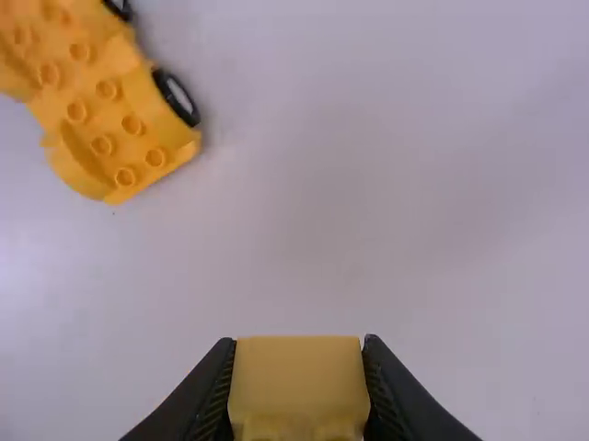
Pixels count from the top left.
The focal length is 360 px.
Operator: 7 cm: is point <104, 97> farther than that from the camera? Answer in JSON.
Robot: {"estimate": true}
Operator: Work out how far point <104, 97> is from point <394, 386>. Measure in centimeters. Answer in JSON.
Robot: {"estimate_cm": 14.0}
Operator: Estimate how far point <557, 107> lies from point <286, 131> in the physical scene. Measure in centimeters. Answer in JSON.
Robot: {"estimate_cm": 12.1}
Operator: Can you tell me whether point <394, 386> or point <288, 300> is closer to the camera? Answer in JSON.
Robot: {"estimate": "point <394, 386>"}
